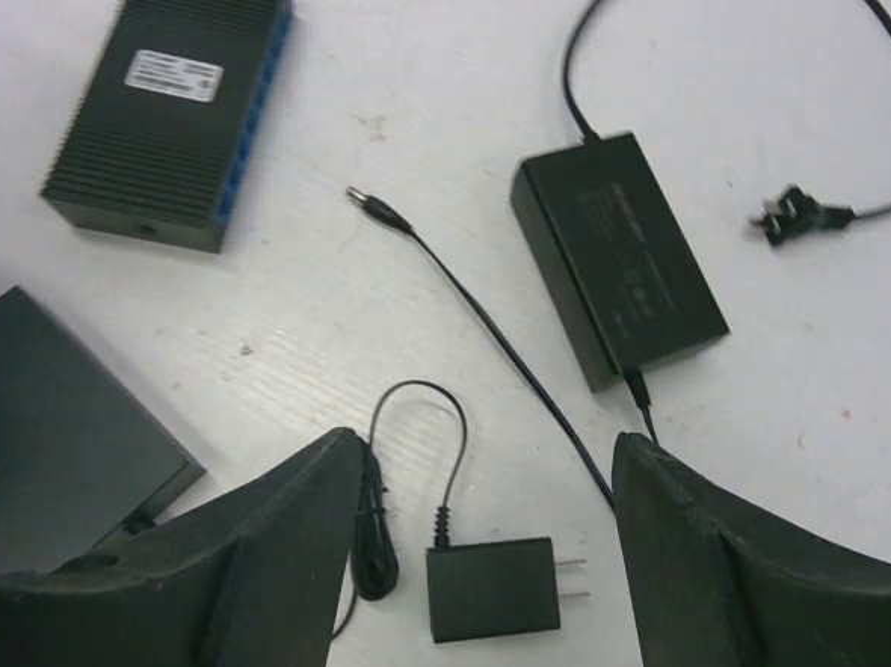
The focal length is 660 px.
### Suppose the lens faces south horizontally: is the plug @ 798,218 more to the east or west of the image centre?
west

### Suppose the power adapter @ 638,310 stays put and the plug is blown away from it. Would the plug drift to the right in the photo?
yes

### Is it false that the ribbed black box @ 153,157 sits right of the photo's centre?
yes

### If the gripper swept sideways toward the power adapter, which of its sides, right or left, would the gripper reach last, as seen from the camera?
right

